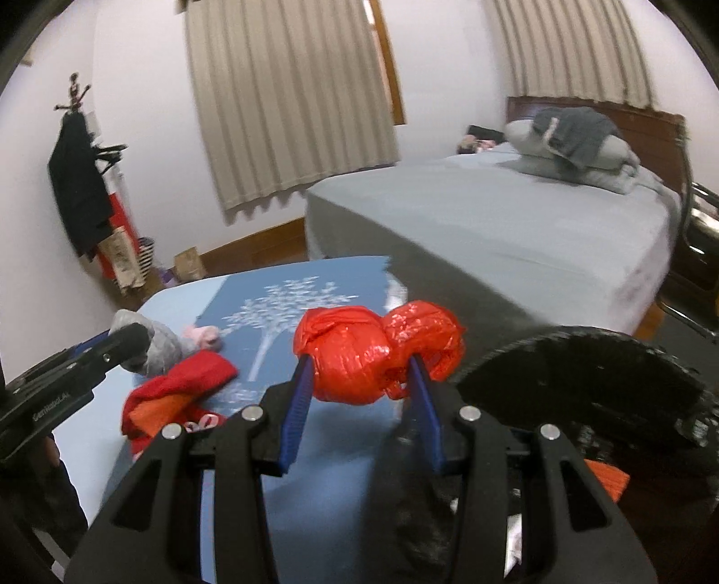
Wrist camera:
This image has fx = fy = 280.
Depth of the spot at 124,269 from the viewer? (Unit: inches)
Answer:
43.3 inches.
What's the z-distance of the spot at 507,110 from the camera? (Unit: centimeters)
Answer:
196.9 centimeters.
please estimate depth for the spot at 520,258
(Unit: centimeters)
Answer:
47.5 centimeters.
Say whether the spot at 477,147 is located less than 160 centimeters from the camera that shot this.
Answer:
No.
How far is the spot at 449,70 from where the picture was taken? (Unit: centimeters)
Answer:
206.5 centimeters.
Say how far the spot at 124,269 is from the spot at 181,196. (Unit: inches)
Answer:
35.3 inches.
